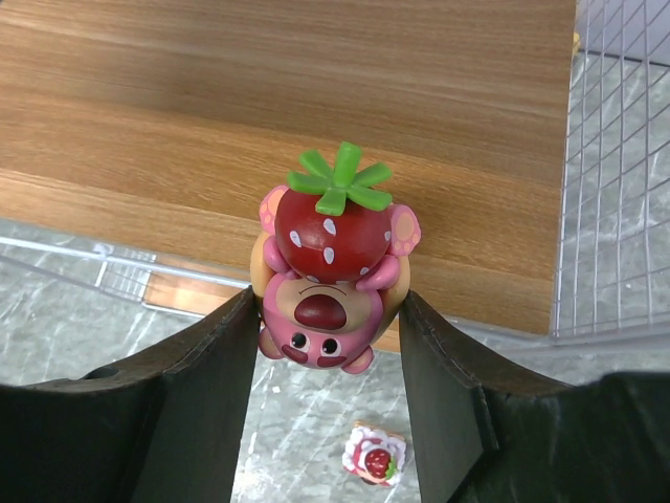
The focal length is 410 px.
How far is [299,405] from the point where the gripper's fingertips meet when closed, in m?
0.277

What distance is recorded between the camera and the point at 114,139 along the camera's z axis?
0.188 meters

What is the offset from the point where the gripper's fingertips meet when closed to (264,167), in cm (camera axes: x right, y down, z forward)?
(-2.9, -5.5, 3.2)

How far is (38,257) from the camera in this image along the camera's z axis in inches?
17.12

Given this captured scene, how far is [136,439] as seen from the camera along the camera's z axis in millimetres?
62

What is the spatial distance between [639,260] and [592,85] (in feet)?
0.696

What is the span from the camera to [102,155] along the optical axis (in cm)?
18.6

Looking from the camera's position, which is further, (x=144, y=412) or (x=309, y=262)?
(x=309, y=262)

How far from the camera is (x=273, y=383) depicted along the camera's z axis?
1.304ft

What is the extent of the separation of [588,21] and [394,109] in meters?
0.420

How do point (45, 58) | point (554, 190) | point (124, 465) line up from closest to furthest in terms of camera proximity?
point (124, 465)
point (554, 190)
point (45, 58)

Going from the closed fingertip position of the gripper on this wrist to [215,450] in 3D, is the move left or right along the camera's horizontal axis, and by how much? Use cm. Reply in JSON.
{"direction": "left", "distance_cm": 2.5}

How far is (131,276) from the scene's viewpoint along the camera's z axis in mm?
428

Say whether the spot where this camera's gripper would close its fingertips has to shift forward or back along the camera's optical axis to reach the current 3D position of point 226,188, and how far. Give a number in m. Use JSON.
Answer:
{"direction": "forward", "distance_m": 0.030}

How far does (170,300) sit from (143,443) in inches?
14.62

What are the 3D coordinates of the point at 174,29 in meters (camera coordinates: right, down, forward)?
(-0.085, -0.110, 0.204)

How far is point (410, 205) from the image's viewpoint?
0.174m

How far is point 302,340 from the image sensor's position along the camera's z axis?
126 millimetres

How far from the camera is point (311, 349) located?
0.403 ft

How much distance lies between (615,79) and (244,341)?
551 millimetres

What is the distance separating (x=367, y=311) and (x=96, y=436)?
0.263 feet

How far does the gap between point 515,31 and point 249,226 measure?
0.158m

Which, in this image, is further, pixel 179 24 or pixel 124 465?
pixel 179 24

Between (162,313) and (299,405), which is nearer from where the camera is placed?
(299,405)

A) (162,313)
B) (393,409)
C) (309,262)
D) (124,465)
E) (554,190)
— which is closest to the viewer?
(124,465)

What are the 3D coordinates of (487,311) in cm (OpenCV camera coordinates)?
(5.7, 2.4, 16.1)

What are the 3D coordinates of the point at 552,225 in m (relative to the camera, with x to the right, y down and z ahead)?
(0.087, -0.010, 0.170)
